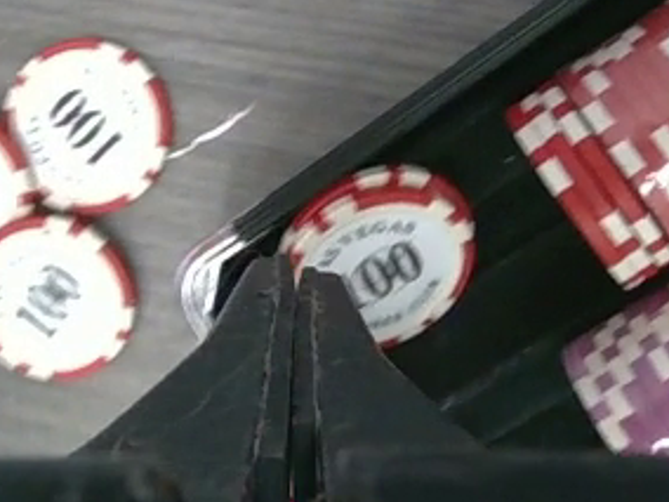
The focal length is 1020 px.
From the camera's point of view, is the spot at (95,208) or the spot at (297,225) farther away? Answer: the spot at (95,208)
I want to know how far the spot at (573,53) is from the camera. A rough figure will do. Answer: 188 mm
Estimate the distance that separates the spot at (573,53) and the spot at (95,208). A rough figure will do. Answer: 112 mm
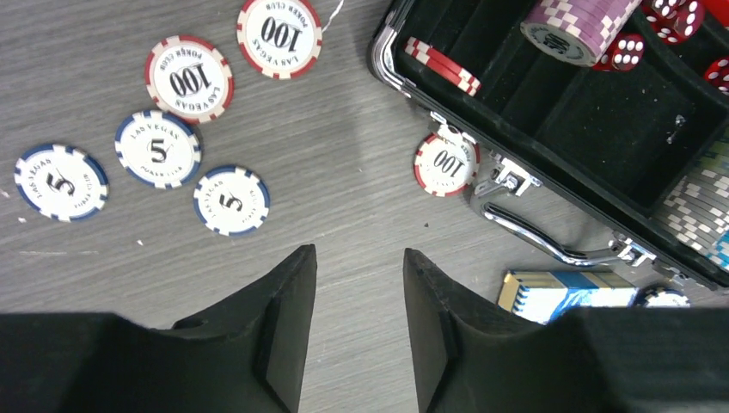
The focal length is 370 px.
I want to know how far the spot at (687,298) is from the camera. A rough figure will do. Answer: 299 mm
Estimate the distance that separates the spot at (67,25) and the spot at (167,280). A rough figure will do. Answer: 135 mm
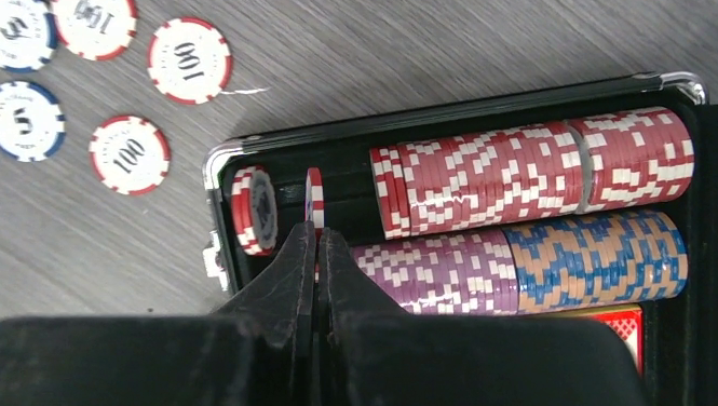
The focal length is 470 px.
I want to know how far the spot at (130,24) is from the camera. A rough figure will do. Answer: 206 mm
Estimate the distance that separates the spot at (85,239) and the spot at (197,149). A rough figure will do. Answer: 79 mm
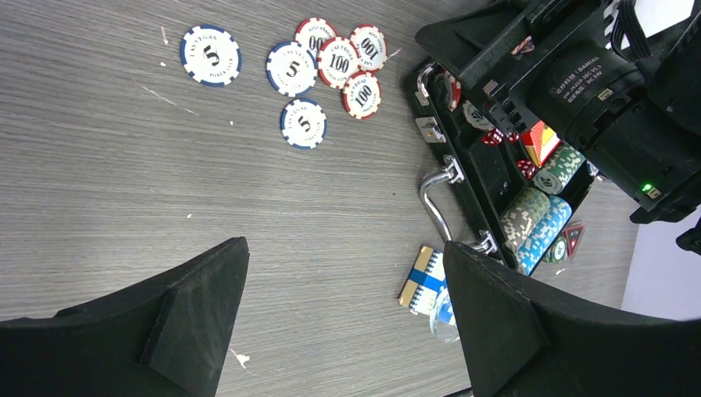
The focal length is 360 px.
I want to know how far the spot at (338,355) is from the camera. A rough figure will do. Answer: 344 mm
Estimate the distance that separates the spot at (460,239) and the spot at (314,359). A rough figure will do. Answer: 209 mm
